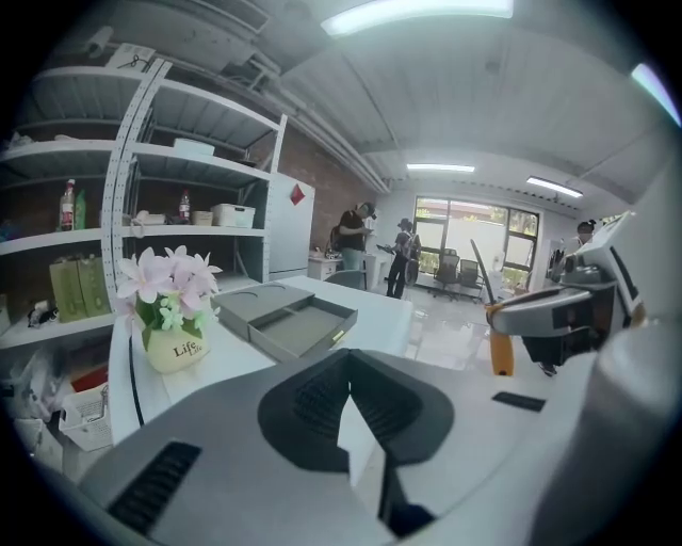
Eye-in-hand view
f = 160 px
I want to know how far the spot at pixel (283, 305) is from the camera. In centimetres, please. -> The camera sees the spot at pixel (283, 305) at a depth of 37.7cm.
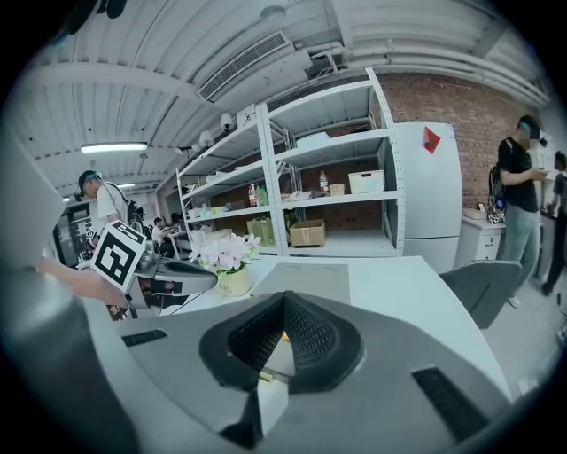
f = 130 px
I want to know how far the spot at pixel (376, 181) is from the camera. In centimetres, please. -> The camera sees the spot at pixel (376, 181) at a depth of 78.0cm.
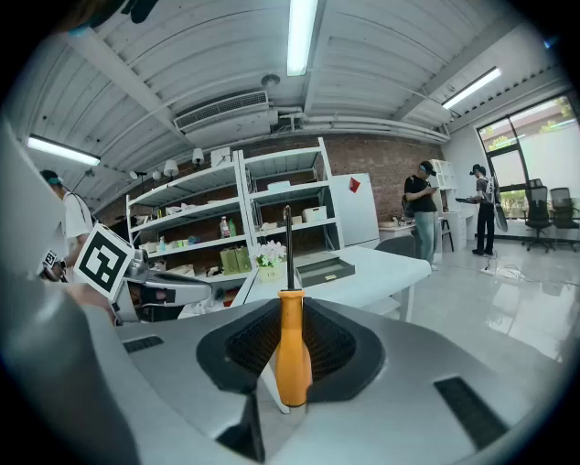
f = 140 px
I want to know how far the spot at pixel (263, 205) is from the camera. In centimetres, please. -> The camera sees the spot at pixel (263, 205) at a depth of 204.4cm.
